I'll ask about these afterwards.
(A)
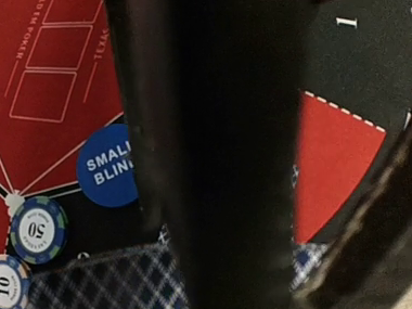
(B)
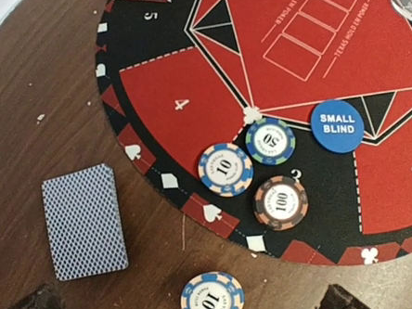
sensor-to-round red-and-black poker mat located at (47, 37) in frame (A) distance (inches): 9.4
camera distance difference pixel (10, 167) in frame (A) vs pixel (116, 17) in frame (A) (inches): 5.0
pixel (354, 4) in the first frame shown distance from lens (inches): 8.4
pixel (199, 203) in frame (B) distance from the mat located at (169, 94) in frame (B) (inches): 3.9
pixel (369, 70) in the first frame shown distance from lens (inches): 7.9
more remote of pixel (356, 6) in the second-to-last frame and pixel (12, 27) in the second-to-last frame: pixel (12, 27) in the second-to-last frame
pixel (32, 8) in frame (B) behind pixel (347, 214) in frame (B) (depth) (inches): 4.2
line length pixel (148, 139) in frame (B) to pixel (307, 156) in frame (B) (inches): 5.3
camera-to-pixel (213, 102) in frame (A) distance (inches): 1.0
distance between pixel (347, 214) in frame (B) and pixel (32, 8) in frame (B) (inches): 16.9
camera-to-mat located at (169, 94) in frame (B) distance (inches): 10.8
